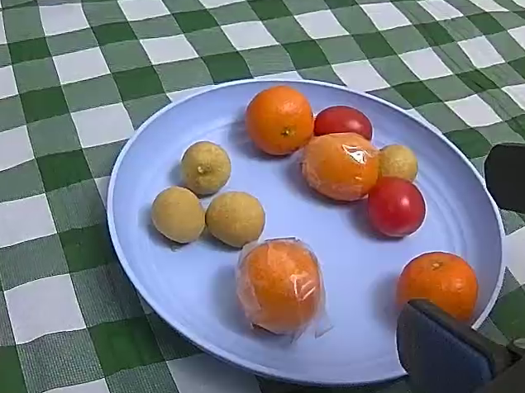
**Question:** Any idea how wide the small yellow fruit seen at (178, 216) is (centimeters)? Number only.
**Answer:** 2.7

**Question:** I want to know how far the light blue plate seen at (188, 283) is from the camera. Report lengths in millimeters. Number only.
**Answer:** 285

